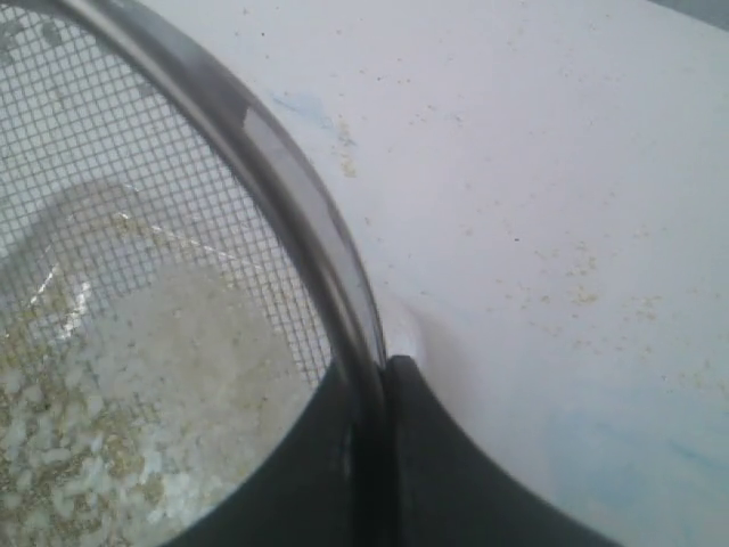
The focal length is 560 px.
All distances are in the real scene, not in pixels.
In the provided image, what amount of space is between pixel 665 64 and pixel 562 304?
0.560 feet

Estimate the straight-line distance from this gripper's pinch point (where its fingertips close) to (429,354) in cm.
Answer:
15.0

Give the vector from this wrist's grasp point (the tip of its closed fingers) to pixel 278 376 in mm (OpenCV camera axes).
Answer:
(-39, 23, 131)

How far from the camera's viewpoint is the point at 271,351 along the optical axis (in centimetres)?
25.4

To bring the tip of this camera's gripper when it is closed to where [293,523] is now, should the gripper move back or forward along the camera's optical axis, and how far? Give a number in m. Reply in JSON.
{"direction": "back", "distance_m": 0.058}

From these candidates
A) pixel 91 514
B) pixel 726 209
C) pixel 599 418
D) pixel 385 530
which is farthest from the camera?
pixel 726 209

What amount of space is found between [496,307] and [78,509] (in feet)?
0.662

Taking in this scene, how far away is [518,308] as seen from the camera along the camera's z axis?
0.279 meters

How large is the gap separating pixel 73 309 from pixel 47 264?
25mm

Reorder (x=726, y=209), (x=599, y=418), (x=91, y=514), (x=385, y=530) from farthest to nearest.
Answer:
(x=726, y=209) → (x=599, y=418) → (x=91, y=514) → (x=385, y=530)

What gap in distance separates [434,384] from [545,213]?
0.109 meters

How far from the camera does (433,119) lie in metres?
0.310

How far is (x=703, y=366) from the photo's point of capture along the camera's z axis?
280 mm

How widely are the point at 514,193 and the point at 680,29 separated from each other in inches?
6.46

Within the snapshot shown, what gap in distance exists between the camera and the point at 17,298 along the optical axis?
9.82 inches

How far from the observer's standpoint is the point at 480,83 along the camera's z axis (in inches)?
12.64

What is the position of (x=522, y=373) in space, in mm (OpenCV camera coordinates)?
(76, 58, 269)

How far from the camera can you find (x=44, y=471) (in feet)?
0.754

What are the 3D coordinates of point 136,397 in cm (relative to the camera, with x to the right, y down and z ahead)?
(-9.7, 6.3, 24.2)

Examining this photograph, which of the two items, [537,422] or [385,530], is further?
[537,422]

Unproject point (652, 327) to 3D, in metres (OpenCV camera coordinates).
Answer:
(0.145, 0.038, 0.283)

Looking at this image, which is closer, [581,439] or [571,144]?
[581,439]

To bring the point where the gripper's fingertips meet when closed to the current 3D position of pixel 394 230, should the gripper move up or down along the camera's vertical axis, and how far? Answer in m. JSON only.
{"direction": "up", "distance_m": 0.044}

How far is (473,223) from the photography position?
0.957ft

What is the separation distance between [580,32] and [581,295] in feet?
0.541

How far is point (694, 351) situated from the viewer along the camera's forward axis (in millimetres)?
281
